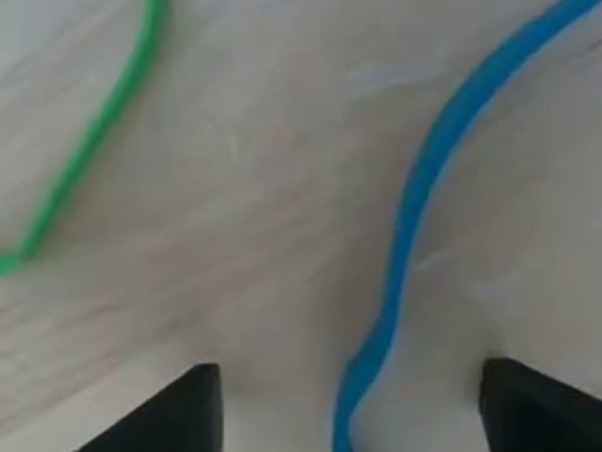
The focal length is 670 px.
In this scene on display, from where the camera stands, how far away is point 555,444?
0.266ft

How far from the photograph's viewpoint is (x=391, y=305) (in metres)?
0.11

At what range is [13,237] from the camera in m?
0.11

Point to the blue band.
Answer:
[399,272]

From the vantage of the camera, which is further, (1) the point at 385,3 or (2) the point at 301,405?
(2) the point at 301,405

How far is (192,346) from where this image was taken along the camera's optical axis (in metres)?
0.11

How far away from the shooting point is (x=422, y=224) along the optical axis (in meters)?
0.10

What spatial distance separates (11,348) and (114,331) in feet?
0.07

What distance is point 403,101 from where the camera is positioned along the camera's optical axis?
0.320 ft

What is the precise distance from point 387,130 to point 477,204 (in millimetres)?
17

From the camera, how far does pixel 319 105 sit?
0.10 metres

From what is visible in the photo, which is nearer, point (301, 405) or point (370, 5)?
point (370, 5)

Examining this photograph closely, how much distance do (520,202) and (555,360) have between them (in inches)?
1.09

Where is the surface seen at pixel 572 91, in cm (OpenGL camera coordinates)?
(3.8, 1.9, -9.5)

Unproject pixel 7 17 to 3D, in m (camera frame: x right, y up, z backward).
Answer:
(-0.043, 0.031, -0.099)

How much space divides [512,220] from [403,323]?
0.077 feet

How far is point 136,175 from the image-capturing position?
0.344ft
